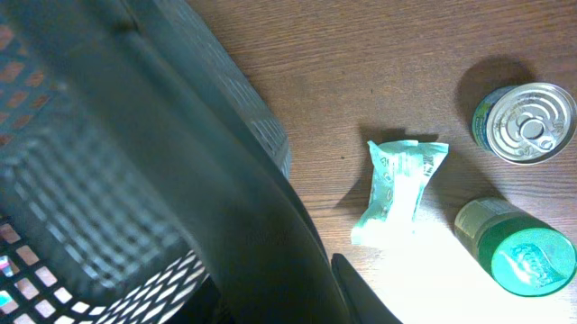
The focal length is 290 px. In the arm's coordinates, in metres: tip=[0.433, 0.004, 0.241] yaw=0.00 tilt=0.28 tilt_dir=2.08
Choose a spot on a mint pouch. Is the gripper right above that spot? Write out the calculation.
Mint pouch: at (407, 160)
Going straight down, the gripper lands at: (317, 152)
Error right in the picture ≈ 0.089 m
Error up in the picture ≈ 0.000 m
Picture right, in the arm's axes = (cos(yaw), sin(yaw)) = (cos(0.00), sin(0.00)) = (1.000, 0.000)
Picture up, in the arm's axes = (-sin(yaw), cos(yaw)) = (0.000, 1.000)
Move = error right × picture right + error up × picture up = 0.089 × (1.000, 0.000) + 0.000 × (0.000, 1.000) = (0.089, 0.000) m
Goal = tip + move = (0.433, 0.004) + (0.089, 0.000) = (0.522, 0.004) m
Distance to move = √(0.089² + 0.000²) = 0.089 m
Lined up (within 0.02 m)? 0.089 ≥ 0.02, so no
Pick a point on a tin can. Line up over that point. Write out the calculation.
Tin can: at (524, 118)
Going straight down, the gripper lands at: (317, 152)
Error right in the picture ≈ 0.191 m
Error up in the picture ≈ 0.042 m
Picture right, in the arm's axes = (cos(yaw), sin(yaw)) = (cos(0.00), sin(0.00)) = (1.000, 0.000)
Picture up, in the arm's axes = (-sin(yaw), cos(yaw)) = (0.000, 1.000)
Move = error right × picture right + error up × picture up = 0.191 × (1.000, 0.000) + 0.042 × (0.000, 1.000) = (0.191, 0.042) m
Goal = tip + move = (0.433, 0.004) + (0.191, 0.042) = (0.624, 0.046) m
Distance to move = √(0.191² + 0.042²) = 0.196 m
Lined up to begin with (within 0.02 m)? 0.196 ≥ 0.02, so no
